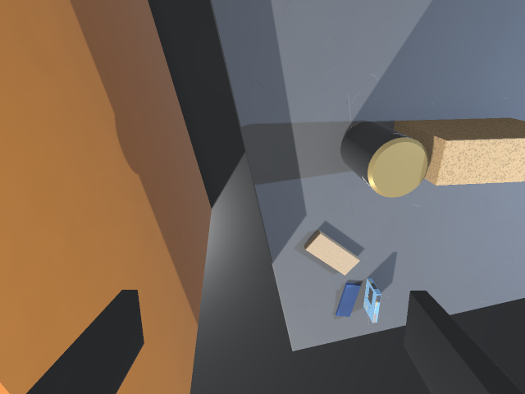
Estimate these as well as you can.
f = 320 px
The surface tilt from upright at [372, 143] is 0 degrees.
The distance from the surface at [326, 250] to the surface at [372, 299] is 12.7 centimeters.
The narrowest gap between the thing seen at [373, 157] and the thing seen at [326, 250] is 11.3 centimeters.
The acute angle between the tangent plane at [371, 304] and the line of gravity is 1 degree.
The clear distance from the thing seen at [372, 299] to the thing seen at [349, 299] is 1.2 centimeters.
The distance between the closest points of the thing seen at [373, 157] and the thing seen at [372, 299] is 20.9 centimeters.
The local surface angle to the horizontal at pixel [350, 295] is 0 degrees.
